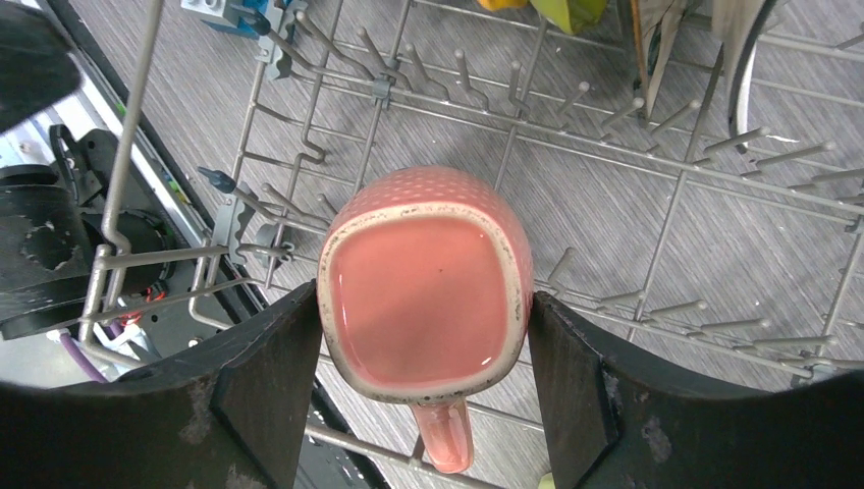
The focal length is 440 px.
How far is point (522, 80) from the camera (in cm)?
31.1
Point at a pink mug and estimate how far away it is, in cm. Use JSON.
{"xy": [427, 285], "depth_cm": 11.3}
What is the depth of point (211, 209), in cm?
34.8
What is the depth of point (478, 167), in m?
0.321
